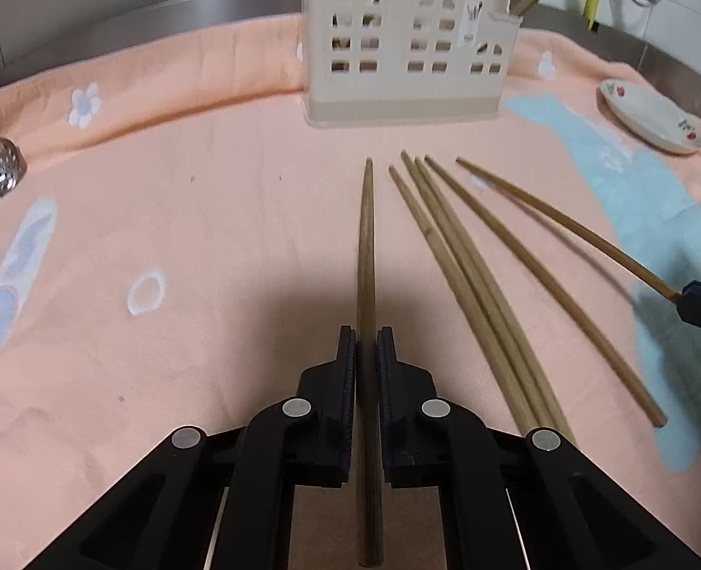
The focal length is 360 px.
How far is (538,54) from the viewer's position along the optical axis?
0.351 meters

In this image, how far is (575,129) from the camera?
311 mm

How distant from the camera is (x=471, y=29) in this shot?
223 millimetres

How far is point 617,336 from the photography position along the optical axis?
6.25 inches

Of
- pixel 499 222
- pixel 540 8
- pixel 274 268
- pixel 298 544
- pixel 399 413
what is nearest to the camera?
pixel 399 413

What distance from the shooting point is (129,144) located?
0.865ft

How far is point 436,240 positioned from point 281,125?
17.3 cm

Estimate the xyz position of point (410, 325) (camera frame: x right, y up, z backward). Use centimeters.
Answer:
(2.8, -1.9, -16.7)

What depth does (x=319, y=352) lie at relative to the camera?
15.7cm

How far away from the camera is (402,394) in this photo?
0.089m

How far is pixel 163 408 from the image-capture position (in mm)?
136

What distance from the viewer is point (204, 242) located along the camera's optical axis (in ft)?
0.638

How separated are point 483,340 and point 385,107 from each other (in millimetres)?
210

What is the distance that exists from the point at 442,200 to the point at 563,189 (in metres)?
0.111

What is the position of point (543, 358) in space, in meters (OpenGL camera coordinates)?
(0.093, -0.038, -0.154)

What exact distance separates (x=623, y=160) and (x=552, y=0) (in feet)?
0.865

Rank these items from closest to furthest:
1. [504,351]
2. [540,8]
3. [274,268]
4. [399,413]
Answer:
[399,413], [504,351], [274,268], [540,8]

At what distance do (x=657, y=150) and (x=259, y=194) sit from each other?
1.529 feet

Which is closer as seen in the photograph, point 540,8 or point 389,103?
point 389,103

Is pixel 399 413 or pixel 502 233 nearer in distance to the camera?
pixel 399 413

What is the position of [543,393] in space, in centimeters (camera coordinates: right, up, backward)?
(8.7, -5.2, -14.2)

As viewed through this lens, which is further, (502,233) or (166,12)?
(166,12)

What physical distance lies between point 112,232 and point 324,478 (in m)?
0.213
